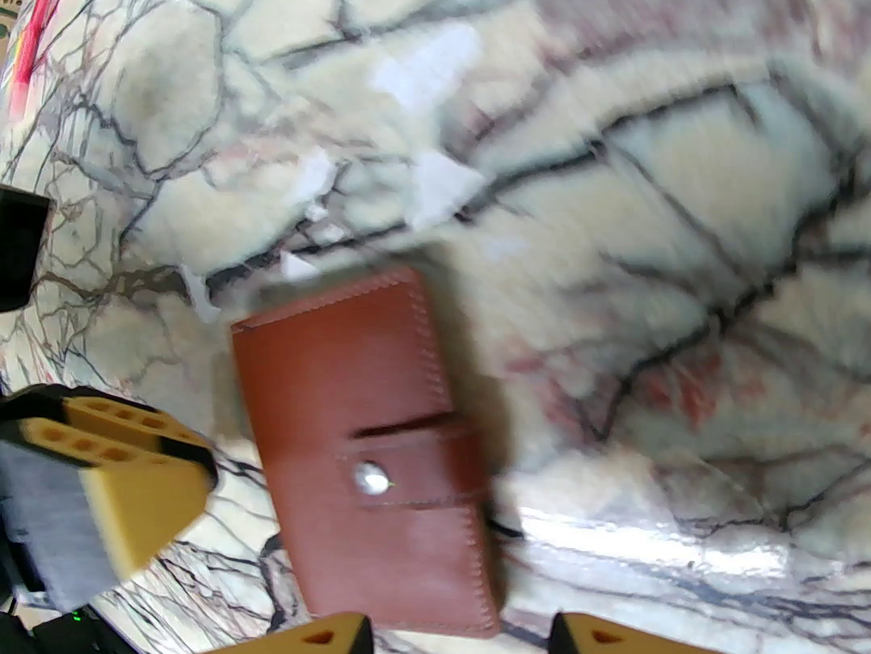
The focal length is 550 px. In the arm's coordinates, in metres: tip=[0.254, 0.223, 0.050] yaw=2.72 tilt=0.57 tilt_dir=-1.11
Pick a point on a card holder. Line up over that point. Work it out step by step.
Card holder: at (375, 468)
Going straight down, the gripper lands at: (561, 490)
Error right in the image: about -0.045 m
Error up in the image: about 0.005 m
Image right, in the arm's axes = (cos(yaw), sin(yaw)) = (cos(2.72), sin(2.72)) = (-0.912, 0.409)
Image up, in the arm's axes = (-sin(yaw), cos(yaw)) = (-0.409, -0.912)
Move = error right * image right + error up * image up = -0.045 * (-0.912, 0.409) + 0.005 * (-0.409, -0.912) = (0.039, -0.023) m
New position = tip + move = (0.254, 0.223) + (0.039, -0.023) = (0.293, 0.200) m
Length of the move = sqrt(0.039^2 + (-0.023)^2) = 0.045 m
Lined up before moving (within 0.02 m)? 0.045 >= 0.02, so no
